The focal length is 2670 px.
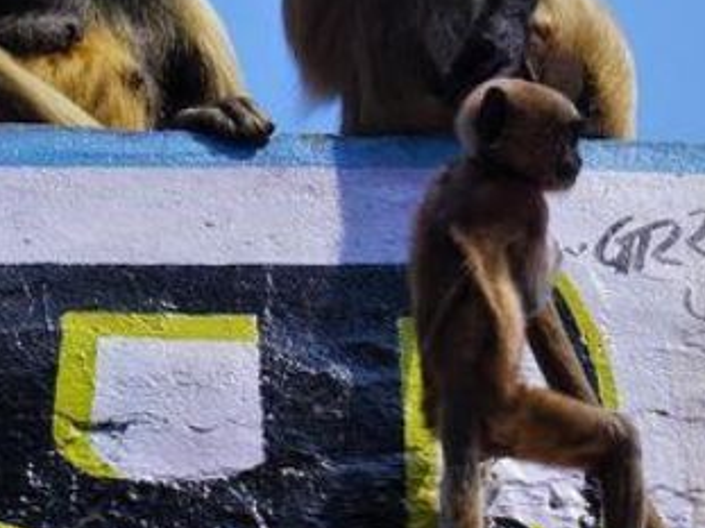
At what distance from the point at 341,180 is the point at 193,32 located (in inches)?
87.3

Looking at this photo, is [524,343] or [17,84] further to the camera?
[17,84]

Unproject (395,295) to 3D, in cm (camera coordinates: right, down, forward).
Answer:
(9, 6, 535)

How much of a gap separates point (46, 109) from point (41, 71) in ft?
1.63

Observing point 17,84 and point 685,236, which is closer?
point 685,236

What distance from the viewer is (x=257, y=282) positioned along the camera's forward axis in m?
5.35

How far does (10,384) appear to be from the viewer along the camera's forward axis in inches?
203

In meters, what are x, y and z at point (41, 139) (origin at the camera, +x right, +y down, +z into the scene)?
(-0.65, -0.26, 5.58)

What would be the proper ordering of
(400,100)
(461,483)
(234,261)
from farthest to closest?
(400,100)
(234,261)
(461,483)

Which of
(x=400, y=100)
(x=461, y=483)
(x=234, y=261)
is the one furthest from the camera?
(x=400, y=100)

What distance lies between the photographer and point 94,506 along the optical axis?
16.3ft

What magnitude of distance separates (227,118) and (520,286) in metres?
1.10

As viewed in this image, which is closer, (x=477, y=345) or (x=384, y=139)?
(x=477, y=345)

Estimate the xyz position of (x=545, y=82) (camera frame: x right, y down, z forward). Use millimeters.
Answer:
(478, -450, 6633)

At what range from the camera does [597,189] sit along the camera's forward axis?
5572 millimetres

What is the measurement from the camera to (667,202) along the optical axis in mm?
5569

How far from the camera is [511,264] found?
4.81 metres

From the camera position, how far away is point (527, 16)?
6512mm

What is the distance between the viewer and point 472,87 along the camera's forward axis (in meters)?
6.28

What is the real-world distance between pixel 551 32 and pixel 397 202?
1330 mm

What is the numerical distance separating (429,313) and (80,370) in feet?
2.65

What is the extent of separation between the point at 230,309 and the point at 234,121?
585mm

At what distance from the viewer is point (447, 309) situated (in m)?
4.69
